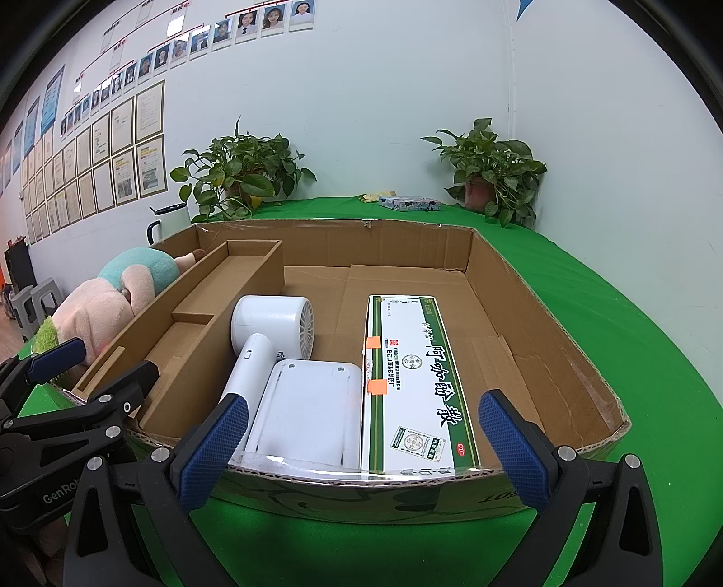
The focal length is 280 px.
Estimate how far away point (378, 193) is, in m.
1.030
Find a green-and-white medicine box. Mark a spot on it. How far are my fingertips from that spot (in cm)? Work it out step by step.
Where the fingertips would meet: at (363, 389), depth ≈ 12.9 cm
Green-and-white medicine box: at (416, 384), depth ≈ 16.4 cm
Ahead = object depth - fingertip depth = 16.4 - 12.9 = 3.5 cm
Right of the fingertips ≈ 3.3 cm
Down from the fingertips ≈ 0.7 cm
Straight-line distance = sqrt(ahead^2 + right^2 + down^2) = sqrt(3.5^2 + 3.3^2 + 0.7^2) = 4.9 cm
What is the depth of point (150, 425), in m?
0.104
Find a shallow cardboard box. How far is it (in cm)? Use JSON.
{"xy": [542, 325], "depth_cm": 18.7}
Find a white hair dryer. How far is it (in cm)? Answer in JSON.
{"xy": [267, 334], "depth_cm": 19.8}
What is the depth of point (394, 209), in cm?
86.0
